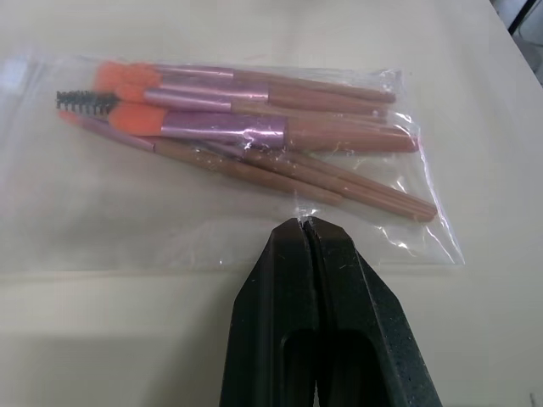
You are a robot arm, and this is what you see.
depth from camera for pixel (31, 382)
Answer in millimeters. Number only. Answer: 75
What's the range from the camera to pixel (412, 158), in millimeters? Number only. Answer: 118
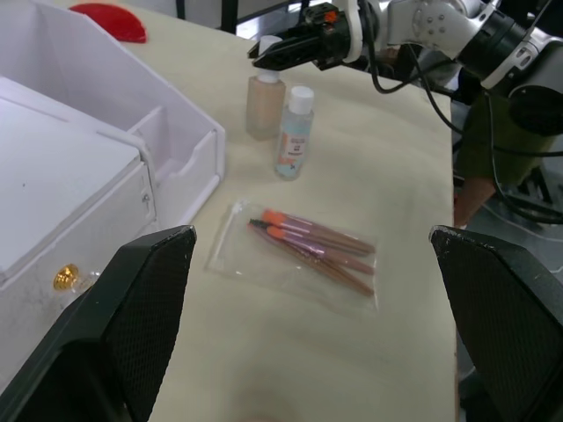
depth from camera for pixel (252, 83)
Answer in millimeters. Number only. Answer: 400
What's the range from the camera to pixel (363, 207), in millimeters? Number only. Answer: 383
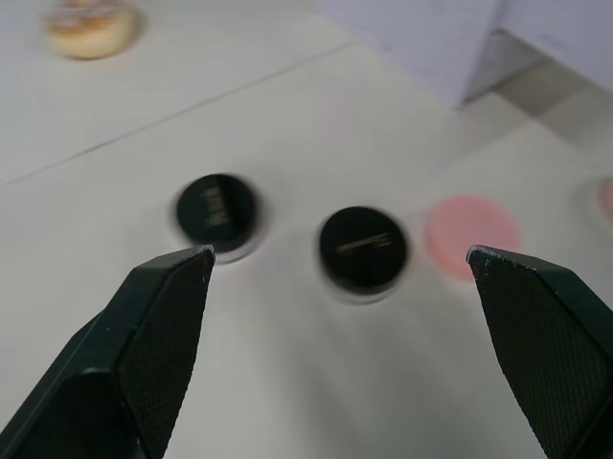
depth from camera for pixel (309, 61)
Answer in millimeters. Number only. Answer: 349
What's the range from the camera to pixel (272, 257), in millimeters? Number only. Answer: 230
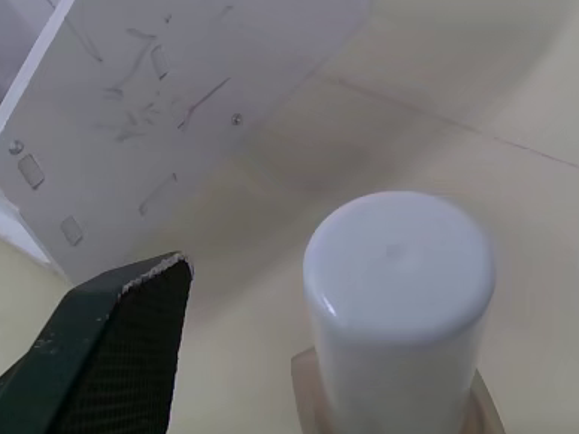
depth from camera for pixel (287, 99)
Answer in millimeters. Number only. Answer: 257
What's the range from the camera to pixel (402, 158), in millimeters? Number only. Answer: 223
